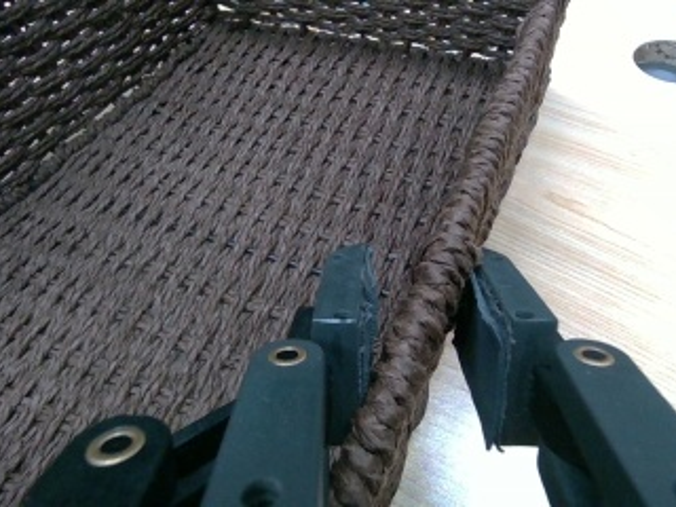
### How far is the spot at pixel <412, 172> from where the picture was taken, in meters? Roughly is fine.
Estimated at 0.24 m.

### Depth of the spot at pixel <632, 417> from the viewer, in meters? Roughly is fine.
It's roughly 0.05 m from the lens.

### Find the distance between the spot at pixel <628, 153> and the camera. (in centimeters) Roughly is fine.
I'd say 25 cm.

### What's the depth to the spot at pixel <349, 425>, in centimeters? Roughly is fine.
Around 8 cm.

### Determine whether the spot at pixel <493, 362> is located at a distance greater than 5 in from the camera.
no

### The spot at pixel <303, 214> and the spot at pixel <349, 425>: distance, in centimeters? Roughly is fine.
17 cm

